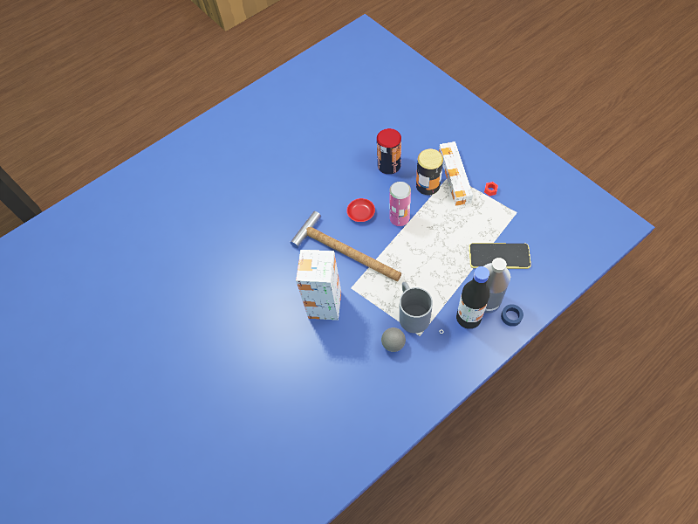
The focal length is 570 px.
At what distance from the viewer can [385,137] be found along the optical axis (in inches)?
59.34

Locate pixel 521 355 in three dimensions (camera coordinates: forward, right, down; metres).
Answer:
(1.962, 0.594, 0.323)

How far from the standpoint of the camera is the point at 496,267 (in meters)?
1.228

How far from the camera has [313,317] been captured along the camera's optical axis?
1.393 m

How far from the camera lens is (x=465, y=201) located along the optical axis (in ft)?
4.989

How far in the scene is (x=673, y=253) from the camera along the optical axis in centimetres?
211.2

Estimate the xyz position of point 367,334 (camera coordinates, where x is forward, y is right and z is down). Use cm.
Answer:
(137.3, 4.5, 17.4)

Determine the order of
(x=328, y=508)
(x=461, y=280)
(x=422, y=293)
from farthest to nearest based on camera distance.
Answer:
(x=461, y=280) > (x=422, y=293) > (x=328, y=508)

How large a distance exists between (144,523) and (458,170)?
1.134m

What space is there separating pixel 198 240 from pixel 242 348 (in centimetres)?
34.3

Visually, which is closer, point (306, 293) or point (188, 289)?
point (306, 293)

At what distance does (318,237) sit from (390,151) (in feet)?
0.977

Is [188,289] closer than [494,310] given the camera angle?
No

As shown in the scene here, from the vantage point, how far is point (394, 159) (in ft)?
5.060

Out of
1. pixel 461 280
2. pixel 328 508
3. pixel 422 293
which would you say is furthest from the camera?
pixel 461 280

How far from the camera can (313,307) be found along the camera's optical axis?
1.342 meters

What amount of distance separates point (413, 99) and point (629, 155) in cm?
113.6

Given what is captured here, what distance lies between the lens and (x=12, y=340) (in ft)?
4.687

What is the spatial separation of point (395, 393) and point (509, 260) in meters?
0.445

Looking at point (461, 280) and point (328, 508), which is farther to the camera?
point (461, 280)

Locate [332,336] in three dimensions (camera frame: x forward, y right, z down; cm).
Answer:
(137.6, -3.9, 18.0)

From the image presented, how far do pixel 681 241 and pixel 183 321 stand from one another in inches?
71.71

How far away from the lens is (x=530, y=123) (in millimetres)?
2457
